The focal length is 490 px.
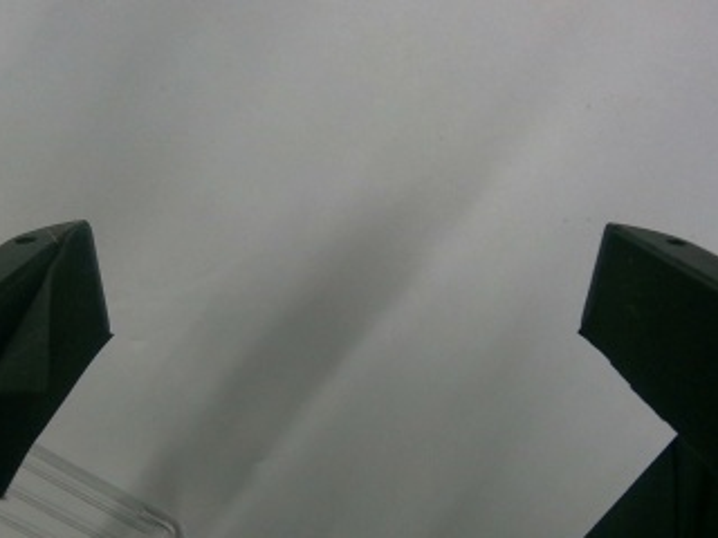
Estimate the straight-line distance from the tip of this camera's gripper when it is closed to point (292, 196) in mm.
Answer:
44

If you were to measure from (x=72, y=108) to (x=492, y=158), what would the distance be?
12.3 centimetres

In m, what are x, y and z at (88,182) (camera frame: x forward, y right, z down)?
(0.136, -0.079, -0.025)

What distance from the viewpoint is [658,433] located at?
0.177m

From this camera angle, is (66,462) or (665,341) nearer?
(665,341)

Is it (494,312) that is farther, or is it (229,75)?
(494,312)

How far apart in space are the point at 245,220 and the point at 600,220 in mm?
111

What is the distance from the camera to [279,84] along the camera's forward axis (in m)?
0.138

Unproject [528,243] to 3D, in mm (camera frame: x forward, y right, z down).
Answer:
(158, 53, -8)

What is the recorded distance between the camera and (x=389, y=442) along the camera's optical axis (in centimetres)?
16.5

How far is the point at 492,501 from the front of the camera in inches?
6.85

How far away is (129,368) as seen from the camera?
148 mm

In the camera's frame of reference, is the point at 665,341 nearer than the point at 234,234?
Yes

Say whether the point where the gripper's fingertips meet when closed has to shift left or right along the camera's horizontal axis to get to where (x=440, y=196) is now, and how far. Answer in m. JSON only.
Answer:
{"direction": "right", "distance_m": 0.028}

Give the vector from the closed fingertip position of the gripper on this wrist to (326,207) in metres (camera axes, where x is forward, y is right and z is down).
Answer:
(0.039, -0.007, -0.014)

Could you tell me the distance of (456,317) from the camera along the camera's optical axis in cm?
15.9

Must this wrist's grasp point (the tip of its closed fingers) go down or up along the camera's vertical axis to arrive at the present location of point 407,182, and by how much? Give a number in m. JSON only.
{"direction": "up", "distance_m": 0.022}

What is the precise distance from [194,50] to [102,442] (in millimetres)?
125

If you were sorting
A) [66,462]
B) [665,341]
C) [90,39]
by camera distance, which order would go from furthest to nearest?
[66,462]
[90,39]
[665,341]

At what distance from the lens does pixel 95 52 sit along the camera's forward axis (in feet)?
0.424

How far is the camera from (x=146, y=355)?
0.148m

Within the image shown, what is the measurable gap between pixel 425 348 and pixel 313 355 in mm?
36

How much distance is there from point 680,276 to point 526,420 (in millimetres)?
107

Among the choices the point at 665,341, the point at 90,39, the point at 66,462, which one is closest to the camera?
the point at 665,341

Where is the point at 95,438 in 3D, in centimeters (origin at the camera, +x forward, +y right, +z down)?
(15.0, -8.5, 5.5)

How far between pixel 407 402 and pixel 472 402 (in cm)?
2.2

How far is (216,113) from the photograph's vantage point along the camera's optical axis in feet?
0.450
